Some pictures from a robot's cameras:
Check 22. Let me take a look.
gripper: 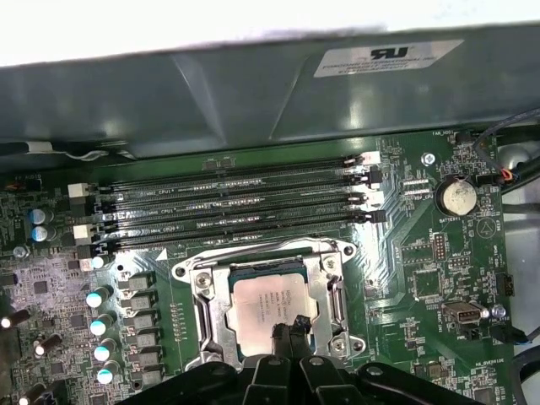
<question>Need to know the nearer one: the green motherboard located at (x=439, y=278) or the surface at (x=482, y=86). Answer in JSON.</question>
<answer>{"result": "surface at (x=482, y=86)"}</answer>
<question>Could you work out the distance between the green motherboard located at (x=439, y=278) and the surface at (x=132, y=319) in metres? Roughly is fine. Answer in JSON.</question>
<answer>{"result_m": 0.18}</answer>
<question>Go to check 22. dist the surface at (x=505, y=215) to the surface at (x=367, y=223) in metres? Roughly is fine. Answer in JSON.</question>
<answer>{"result_m": 0.10}</answer>
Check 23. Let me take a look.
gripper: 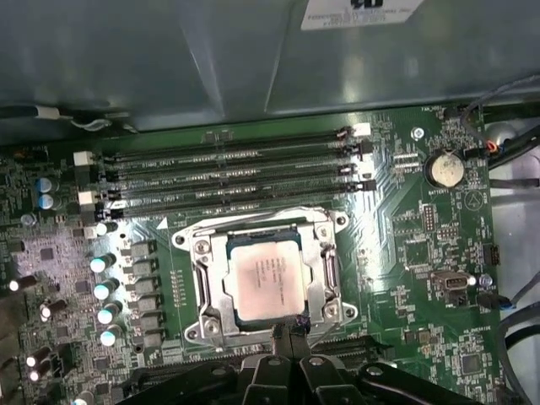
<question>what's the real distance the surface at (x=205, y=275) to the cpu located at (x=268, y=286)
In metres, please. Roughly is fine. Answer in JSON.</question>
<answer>{"result_m": 0.04}</answer>
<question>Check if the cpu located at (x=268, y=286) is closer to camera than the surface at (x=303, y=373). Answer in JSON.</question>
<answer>{"result": false}</answer>
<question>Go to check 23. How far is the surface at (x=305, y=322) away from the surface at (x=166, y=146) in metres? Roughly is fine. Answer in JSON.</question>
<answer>{"result_m": 0.13}</answer>
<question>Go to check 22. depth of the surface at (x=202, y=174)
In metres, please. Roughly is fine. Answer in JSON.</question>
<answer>{"result_m": 0.18}</answer>
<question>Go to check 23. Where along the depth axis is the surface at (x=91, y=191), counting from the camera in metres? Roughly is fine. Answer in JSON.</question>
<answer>{"result_m": 0.17}</answer>
